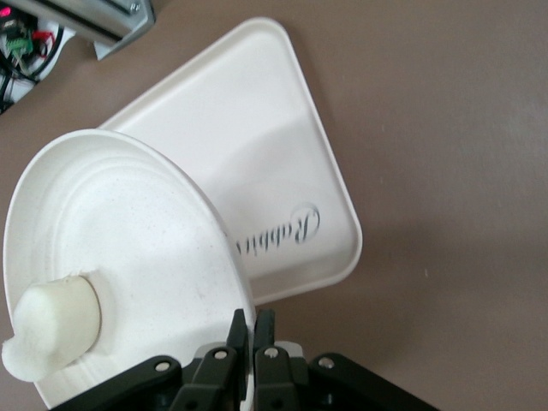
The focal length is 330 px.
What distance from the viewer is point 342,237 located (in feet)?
0.823

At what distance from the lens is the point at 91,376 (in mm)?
198

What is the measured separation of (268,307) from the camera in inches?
11.11

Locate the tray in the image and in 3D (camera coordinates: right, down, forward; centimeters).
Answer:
(266, 145), at (-0.8, -5.1, 27.6)

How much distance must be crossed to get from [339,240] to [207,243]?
122 mm

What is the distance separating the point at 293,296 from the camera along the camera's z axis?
273 millimetres

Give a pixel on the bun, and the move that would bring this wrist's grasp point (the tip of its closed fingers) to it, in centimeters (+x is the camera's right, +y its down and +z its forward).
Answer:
(51,322), offset (-10.7, 0.1, 0.8)

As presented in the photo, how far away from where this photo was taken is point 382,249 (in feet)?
0.796

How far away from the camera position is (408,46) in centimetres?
23.2

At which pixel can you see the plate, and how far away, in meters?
(128,257), 0.183 meters

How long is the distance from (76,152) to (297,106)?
0.160 m

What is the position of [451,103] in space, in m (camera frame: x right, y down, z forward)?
(0.118, -0.070, 0.221)

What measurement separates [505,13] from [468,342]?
214 mm

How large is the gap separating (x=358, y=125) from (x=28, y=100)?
418 millimetres

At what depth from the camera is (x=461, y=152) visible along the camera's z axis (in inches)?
8.63

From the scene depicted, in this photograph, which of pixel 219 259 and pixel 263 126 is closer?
pixel 219 259

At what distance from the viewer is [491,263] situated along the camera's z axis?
0.700 ft

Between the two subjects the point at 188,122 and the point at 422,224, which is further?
the point at 188,122

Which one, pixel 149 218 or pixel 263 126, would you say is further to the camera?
pixel 263 126

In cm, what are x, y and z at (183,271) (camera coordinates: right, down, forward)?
(-4.7, 3.3, 17.0)
